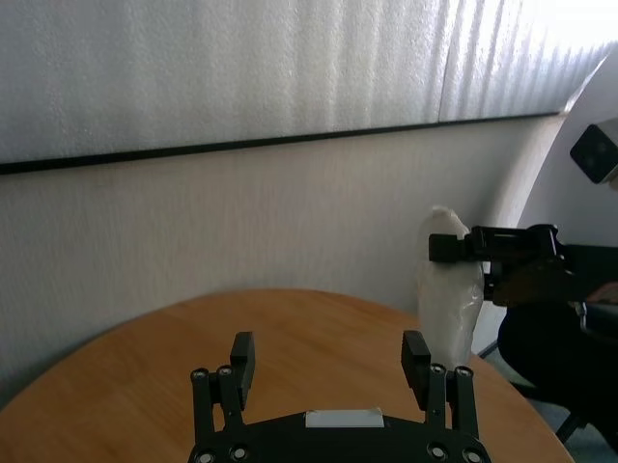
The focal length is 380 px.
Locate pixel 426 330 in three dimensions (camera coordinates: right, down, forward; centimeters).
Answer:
(7.8, 6.1, 24.4)

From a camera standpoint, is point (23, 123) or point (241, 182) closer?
point (23, 123)

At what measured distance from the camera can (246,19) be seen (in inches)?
19.48

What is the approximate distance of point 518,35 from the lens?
90.3 cm

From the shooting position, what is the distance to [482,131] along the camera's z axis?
1.001m

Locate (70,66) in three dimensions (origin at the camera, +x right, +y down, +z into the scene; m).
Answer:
(-0.249, -0.181, 0.400)

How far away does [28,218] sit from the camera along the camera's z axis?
439 millimetres

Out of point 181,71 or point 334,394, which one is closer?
point 334,394

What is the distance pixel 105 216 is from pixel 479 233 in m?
0.448

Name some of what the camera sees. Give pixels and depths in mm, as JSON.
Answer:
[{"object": "bag", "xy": [449, 290], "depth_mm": 248}]

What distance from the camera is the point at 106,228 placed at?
49.7 centimetres

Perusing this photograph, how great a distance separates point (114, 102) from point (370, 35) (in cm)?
42.3

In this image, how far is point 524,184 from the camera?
1.305 m

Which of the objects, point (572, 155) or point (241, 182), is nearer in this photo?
point (572, 155)

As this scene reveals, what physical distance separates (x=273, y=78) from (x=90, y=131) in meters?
0.257

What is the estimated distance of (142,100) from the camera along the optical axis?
0.453m

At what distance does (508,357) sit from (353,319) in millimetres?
713

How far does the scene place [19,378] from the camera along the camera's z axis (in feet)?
1.612
